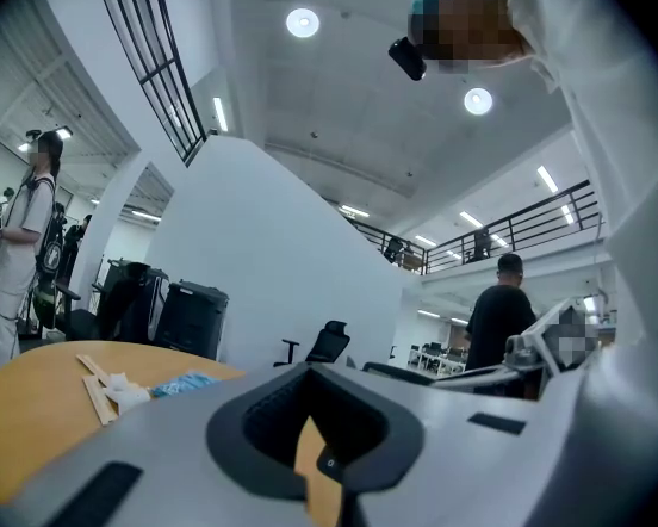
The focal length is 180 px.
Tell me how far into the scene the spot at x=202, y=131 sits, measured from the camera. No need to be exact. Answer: Roughly 223 centimeters
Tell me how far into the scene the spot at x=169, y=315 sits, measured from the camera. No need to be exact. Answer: Roughly 121 centimeters
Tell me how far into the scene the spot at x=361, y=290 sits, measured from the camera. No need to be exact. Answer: Roughly 253 centimeters
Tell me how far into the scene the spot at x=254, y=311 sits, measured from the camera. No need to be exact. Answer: Roughly 204 centimeters
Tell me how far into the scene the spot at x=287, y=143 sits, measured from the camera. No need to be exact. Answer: Roughly 488 centimeters
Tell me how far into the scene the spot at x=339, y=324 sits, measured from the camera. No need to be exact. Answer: Roughly 208 centimeters
